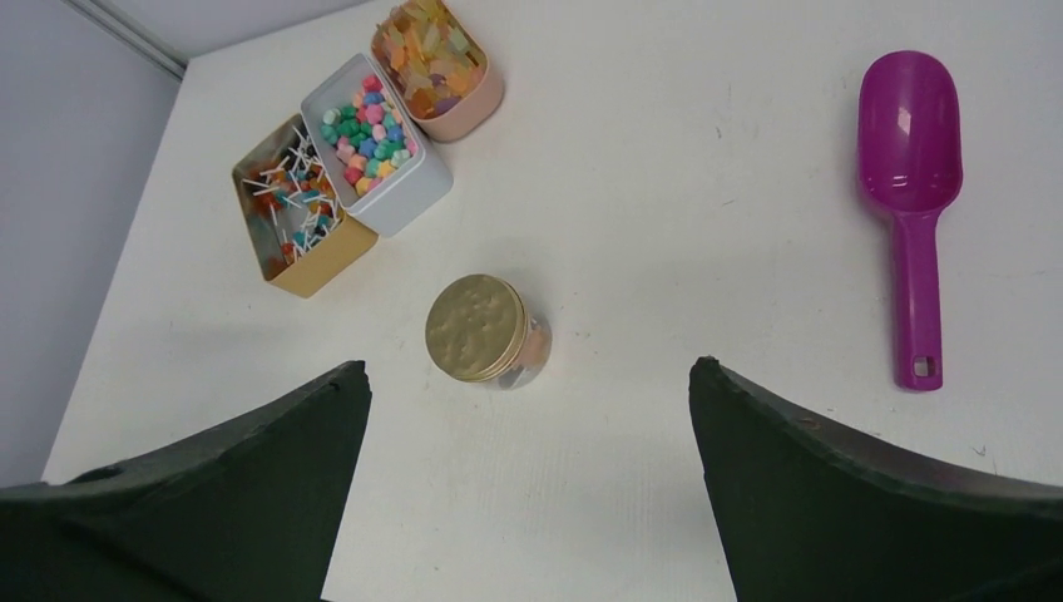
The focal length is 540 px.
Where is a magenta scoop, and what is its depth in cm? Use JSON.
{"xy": [909, 166], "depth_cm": 35.6}
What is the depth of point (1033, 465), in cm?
31.6
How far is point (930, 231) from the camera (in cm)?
34.5
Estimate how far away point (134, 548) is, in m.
0.061
